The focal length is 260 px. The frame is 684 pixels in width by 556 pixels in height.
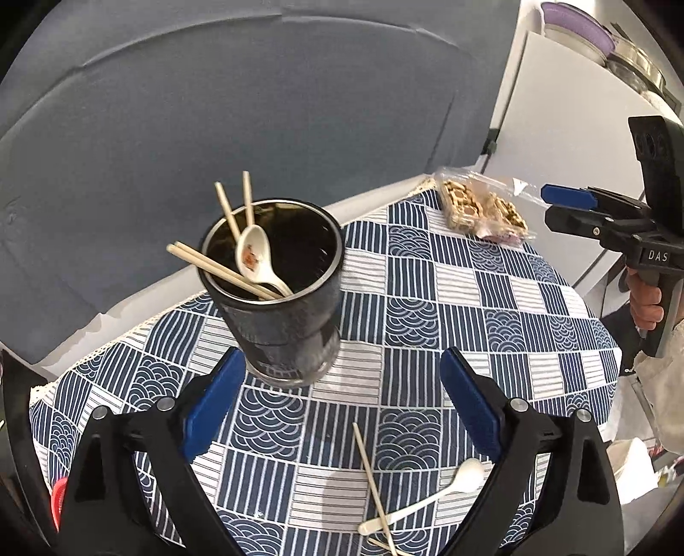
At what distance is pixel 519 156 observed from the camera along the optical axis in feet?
1.88

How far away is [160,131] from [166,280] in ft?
0.71

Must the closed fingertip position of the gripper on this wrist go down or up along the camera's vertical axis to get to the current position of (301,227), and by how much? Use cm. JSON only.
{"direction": "up", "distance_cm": 7.7}

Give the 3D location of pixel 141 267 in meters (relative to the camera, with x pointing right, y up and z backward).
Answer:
(-0.272, 0.015, -0.283)

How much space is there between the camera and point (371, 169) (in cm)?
43.5

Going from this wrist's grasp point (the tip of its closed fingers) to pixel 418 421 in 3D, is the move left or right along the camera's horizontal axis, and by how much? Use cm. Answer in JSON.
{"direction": "right", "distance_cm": 8.5}

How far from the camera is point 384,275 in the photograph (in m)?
0.37

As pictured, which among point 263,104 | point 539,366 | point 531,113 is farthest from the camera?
point 531,113

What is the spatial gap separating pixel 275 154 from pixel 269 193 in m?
0.06

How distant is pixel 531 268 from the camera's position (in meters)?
0.41

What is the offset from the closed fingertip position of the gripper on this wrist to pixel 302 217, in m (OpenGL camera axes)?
(-0.031, 0.084, -0.076)

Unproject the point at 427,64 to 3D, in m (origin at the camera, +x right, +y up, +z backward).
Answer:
(0.141, 0.350, -0.308)

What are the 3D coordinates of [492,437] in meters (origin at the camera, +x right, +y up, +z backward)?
(0.048, -0.051, -0.063)

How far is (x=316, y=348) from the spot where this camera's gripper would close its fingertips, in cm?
9.3

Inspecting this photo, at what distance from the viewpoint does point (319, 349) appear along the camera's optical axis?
0.23 m

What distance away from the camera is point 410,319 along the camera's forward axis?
1.081ft

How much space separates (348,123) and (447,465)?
453 millimetres

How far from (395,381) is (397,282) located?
0.14m

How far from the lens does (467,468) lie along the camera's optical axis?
211 mm

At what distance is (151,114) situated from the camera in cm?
17.0

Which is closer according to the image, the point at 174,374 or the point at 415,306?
the point at 174,374

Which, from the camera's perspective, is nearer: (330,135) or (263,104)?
(263,104)

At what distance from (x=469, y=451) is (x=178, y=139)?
0.47m

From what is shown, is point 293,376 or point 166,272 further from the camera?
point 166,272

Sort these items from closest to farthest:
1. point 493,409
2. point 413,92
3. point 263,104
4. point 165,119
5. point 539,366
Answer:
point 493,409 < point 165,119 < point 263,104 < point 539,366 < point 413,92

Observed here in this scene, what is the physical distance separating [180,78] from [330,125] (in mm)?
211

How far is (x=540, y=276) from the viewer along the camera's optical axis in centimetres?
40.6
